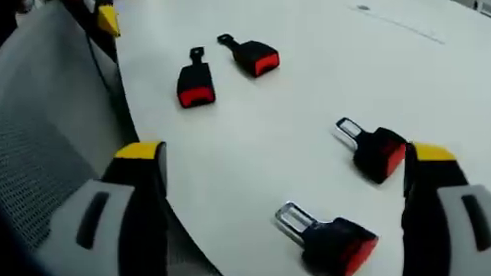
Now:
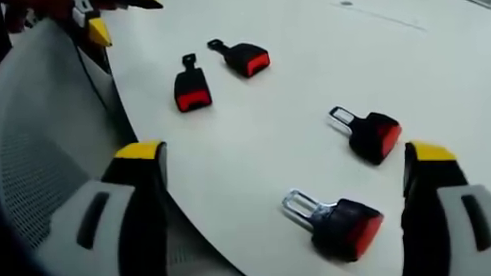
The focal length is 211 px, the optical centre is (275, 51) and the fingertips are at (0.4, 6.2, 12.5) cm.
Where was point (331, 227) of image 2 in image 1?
[323, 245]
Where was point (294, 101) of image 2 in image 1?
[300, 107]
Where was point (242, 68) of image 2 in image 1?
[250, 67]
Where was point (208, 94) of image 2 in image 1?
[212, 91]
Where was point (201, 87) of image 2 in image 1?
[206, 83]
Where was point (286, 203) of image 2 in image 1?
[280, 215]
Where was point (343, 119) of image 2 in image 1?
[350, 132]
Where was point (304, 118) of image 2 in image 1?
[309, 126]
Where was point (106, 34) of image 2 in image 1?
[115, 24]
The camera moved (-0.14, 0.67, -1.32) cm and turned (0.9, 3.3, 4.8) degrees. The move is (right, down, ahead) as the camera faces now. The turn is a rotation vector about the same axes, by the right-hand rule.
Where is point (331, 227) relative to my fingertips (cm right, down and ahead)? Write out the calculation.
Match in image 1: (323, 245)
Lens distortion: too large to triangulate
Depth ≈ 11.7 cm
Right of the camera ≈ 4.3 cm
Down from the camera ≈ 13.7 cm
From the fingertips = (right, down, depth) − fingertips = (4.3, 13.7, 11.7) − (0.4, 6.2, 12.5) = (3.9, 7.5, -0.8) cm
Would closing now pinch that exact spot? no
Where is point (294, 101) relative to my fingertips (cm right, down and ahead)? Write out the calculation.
Match in image 1: (300, 107)
Lens distortion: small
With the camera's turn undone = (300, 107) rotated by (-0.9, -3.3, -4.8) degrees = (293, 108)
Disparity in y = 108 − 101 = 7 px, too small to triangulate
Depth ≈ 27.8 cm
Right of the camera = (x − centre x) × depth / focal length = (294 − 275) × 27.8 / 211 = 2.5 cm
Down from the camera = (y − centre y) × depth / focal length = (101 − 51) × 27.8 / 211 = 6.6 cm
From the fingertips = (right, down, depth) − fingertips = (2.5, 6.6, 27.8) − (0.4, 6.2, 12.5) = (2.1, 0.4, 15.3) cm
Would closing now pinch that exact spot? no
